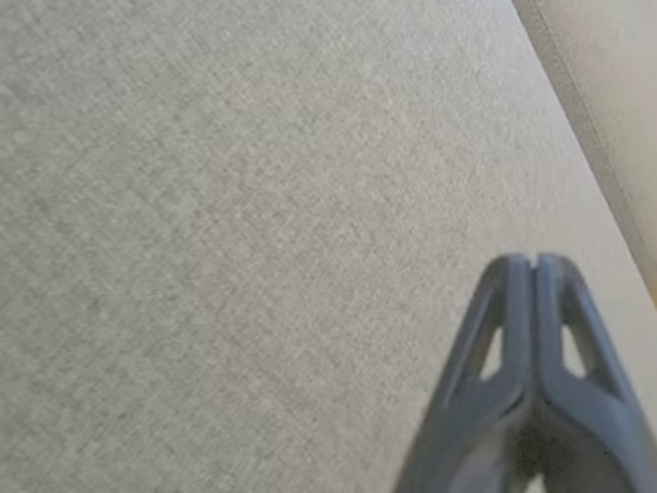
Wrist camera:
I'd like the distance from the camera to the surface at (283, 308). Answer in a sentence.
The surface at (283, 308) sits 209 mm from the camera.
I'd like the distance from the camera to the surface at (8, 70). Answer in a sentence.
The surface at (8, 70) sits 166 mm from the camera.
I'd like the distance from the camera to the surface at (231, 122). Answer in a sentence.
The surface at (231, 122) sits 208 mm from the camera.
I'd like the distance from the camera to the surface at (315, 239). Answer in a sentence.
The surface at (315, 239) sits 224 mm from the camera.
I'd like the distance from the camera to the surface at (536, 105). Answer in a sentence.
The surface at (536, 105) sits 402 mm from the camera.
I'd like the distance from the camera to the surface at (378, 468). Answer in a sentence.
The surface at (378, 468) sits 226 mm from the camera.
